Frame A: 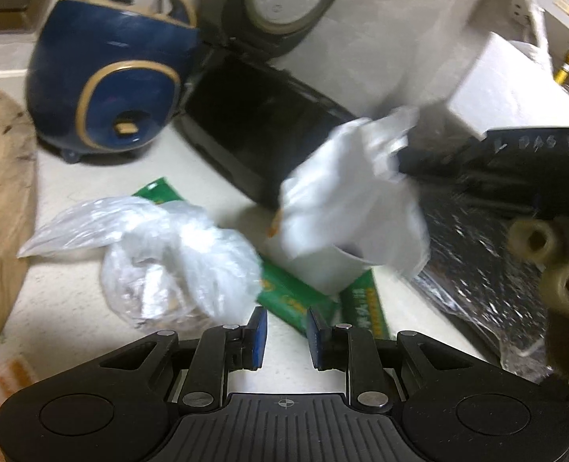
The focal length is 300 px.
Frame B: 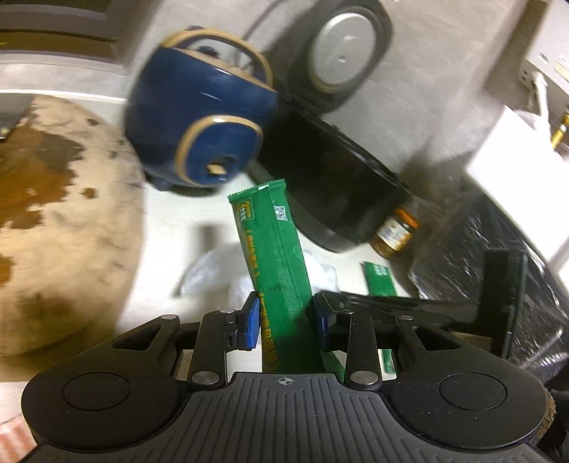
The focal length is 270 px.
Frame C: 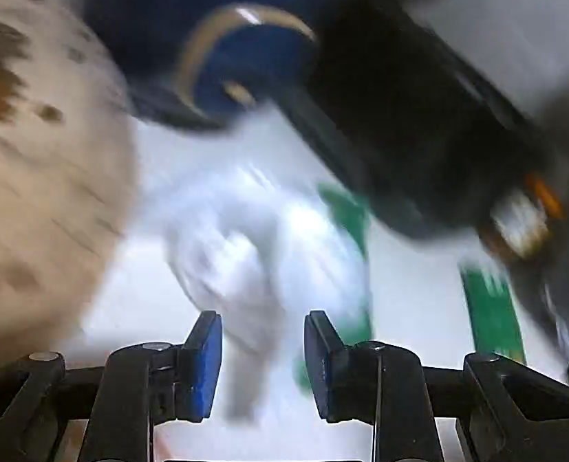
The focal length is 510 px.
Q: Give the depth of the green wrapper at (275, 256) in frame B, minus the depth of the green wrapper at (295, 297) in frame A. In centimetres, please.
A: -14.6 cm
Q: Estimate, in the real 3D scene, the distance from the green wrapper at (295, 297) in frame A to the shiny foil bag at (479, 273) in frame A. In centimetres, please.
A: approx. 33.1 cm
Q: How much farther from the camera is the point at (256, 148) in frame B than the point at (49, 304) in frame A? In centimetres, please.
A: 19.7 cm
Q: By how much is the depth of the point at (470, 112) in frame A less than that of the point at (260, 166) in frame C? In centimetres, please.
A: 13.0 cm
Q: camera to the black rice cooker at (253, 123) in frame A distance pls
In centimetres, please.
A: approx. 37.4 cm
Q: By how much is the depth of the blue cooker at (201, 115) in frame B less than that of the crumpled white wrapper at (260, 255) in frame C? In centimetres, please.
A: 4.6 cm
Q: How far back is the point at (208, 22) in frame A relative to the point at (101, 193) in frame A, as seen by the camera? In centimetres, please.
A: approx. 14.0 cm
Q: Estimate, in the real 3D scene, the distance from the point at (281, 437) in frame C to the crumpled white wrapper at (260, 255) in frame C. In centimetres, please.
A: approx. 11.1 cm
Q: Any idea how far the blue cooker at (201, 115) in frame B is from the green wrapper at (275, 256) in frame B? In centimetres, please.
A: approx. 21.3 cm
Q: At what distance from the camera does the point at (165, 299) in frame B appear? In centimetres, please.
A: approx. 22.3 cm
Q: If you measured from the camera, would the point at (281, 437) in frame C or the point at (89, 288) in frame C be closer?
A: the point at (89, 288) in frame C
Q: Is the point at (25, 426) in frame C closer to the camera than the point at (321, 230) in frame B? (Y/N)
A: Y
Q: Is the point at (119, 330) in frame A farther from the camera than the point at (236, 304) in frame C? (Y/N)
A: N
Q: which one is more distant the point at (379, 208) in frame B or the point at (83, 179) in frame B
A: the point at (379, 208) in frame B
